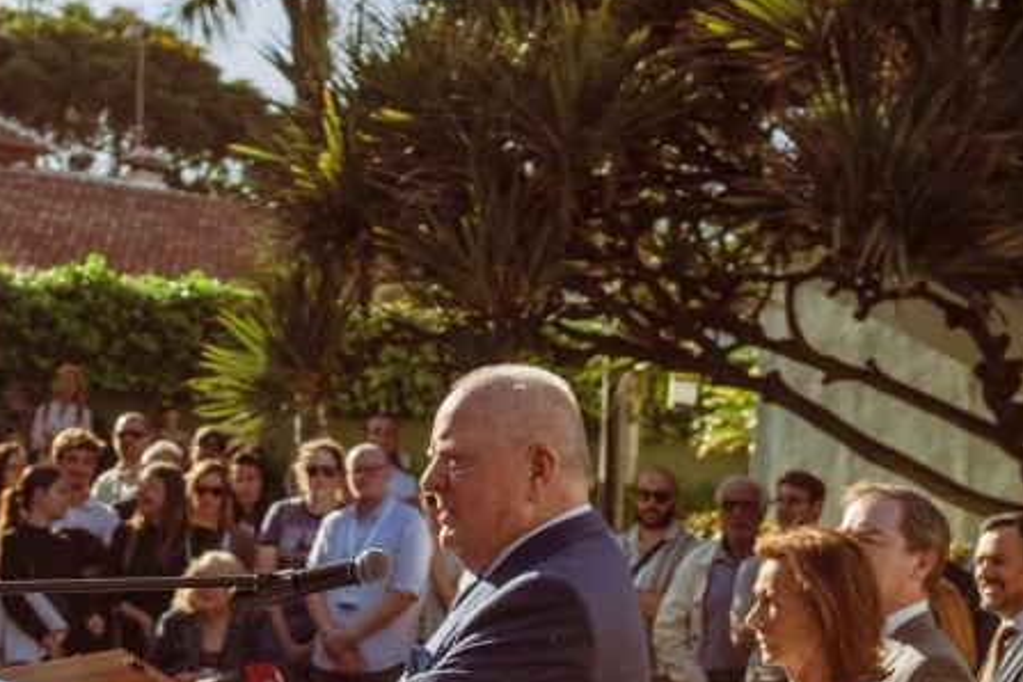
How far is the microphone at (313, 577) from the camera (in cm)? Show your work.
Edges: (241, 593), (391, 562)
Actual size parallel to the image plane ~ 28.5 cm
Size in pixels = sqrt((391 - 241)**2 + (593 - 562)**2) = 153 px
Focal length ~ 2030 px
Depth = focal length * actual size / size in pixels = 2030 * 28.5 / 153 = 378.1 cm
